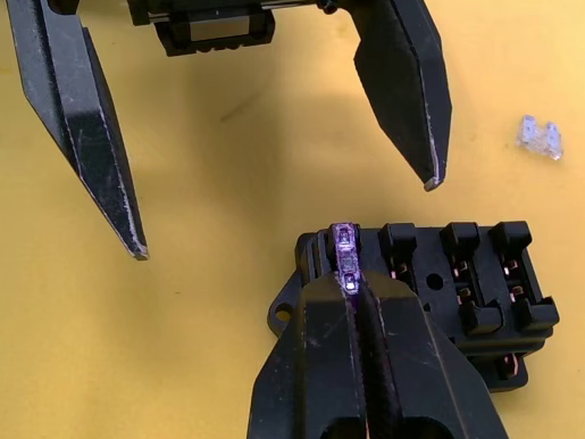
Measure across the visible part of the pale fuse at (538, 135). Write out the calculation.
Real span ≈ 1.9 cm
Endpoints: (519, 129), (561, 143)
Apparent span = √((561 − 519)² + (143 − 129)²) = 44 px
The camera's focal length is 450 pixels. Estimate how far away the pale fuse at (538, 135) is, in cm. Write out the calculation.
Depth = focal length × real span ÷ apparent span = 450 × 1.9 ÷ 44 = 19.4 cm
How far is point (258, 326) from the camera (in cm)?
13.4
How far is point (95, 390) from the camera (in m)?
0.118
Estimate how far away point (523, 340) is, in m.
0.125
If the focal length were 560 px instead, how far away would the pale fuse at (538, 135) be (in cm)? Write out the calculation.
Depth = focal length × real span ÷ apparent span = 560 × 1.9 ÷ 44 = 24.2 cm
